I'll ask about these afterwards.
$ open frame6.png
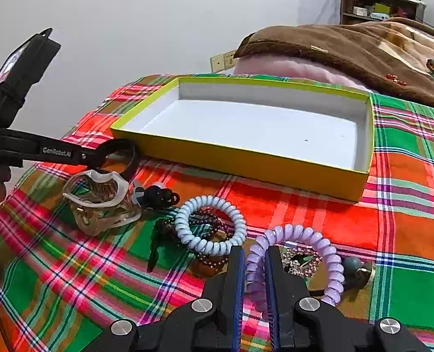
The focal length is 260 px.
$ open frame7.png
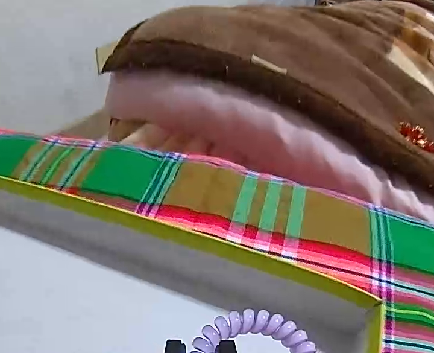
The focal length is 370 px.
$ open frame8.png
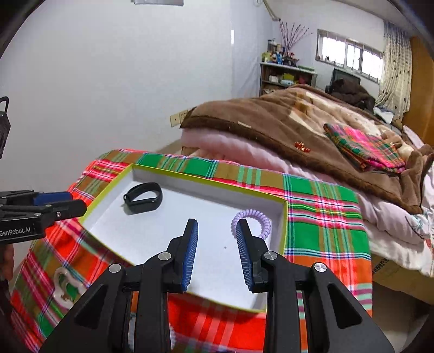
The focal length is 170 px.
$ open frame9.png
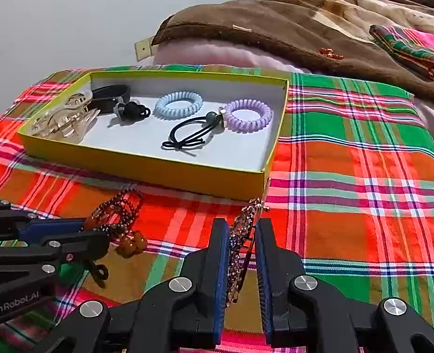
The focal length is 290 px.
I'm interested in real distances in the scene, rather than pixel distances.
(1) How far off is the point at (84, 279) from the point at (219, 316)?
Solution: 14.3 cm
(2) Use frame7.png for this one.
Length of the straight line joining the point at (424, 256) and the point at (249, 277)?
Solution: 11.8 cm
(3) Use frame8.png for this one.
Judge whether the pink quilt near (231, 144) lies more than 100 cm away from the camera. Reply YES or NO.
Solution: NO
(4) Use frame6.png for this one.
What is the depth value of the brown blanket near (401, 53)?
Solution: 55.8 cm
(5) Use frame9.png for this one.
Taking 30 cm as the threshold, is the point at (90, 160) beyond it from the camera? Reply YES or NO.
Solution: NO
